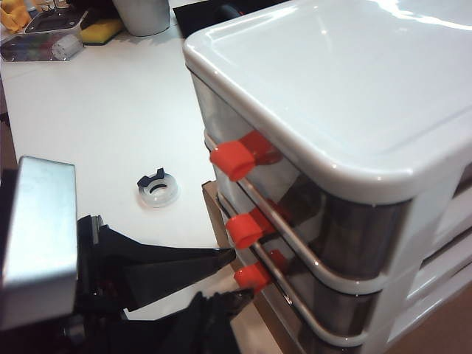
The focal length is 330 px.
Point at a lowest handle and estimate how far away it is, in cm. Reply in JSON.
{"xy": [252, 277], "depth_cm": 19.8}
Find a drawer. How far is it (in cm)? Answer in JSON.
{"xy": [346, 102], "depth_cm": 10.5}
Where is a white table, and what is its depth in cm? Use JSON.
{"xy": [88, 119], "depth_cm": 60.0}
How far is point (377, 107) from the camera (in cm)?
10.1
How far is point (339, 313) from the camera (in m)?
0.137
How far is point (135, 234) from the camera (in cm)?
39.5
